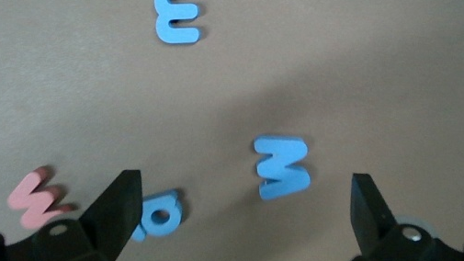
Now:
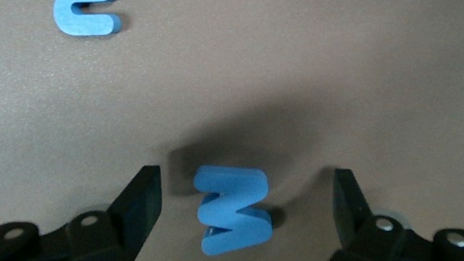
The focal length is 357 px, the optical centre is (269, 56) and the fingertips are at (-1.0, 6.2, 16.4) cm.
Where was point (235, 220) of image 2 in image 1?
[283, 173]
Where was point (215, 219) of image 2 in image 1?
[269, 173]
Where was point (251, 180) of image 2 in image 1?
[294, 144]
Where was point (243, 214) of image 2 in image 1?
[289, 169]
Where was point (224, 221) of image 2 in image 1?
[276, 174]
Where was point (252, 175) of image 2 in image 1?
[295, 141]
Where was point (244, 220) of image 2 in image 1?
[290, 173]
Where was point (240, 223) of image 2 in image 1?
[287, 175]
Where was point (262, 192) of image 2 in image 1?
[302, 153]
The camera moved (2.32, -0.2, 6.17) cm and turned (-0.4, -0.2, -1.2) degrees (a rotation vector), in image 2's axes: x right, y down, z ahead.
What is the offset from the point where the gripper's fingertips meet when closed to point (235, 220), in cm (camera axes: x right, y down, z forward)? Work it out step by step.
In image 1: (283, 173)
Lens distortion: small
Without the rotation = (283, 173) rotated by (0.4, 0.2, 1.2) degrees = (282, 171)
Shift in y = 171 - 220 = -49 px
Pixels from centre = 171 - 56 = 115 px
Depth = (focal length · move down - pixels from centre · move ahead) / shift = (357 · (-0.2) - 115 · 6.17) / (-49) = (-71.4 - 709.55) / (-49) = -780.95 / (-49) = 15.9 cm
Right of the camera = (x - centre x) · depth / focal length = (235 - 269) · 15.9 / 357 = -1.5 cm
Down from the camera = (y - centre y) · depth / focal length = (220 - 56) · 15.9 / 357 = 7.3 cm
From the fingertips = (right, down, depth) - fingertips = (-1.5, 7.3, 15.9) - (-1.0, 6.2, 16.4) = (-0.5, 1.1, -0.5) cm
If I closed now, would that point be between the fingertips? maybe
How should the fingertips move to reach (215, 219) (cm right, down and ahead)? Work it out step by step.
In image 1: (269, 173)
Lens distortion: small
Without the rotation = (269, 173) rotated by (0.4, 0.2, 1.2) degrees = (268, 170)
Shift in x = 268 - 215 = 53 px
Pixels from centre = 268 - 269 = -1 px
Depth = (focal length · move right - pixels from centre · move ahead) / shift = (357 · 2.32 - (-1) · 6.17) / 53 = (828.24 - (-6.17)) / 53 = 834.41 / 53 = 15.7 cm
Right of the camera = (x - centre x) · depth / focal length = (215 - 269) · 15.7 / 357 = -2.4 cm
Down from the camera = (y - centre y) · depth / focal length = (219 - 56) · 15.7 / 357 = 7.2 cm
From the fingertips = (right, down, depth) - fingertips = (-2.4, 7.2, 15.7) - (-1.0, 6.2, 16.4) = (-1.4, 1.0, -0.7) cm
If I closed now, would that point be between the fingertips? yes
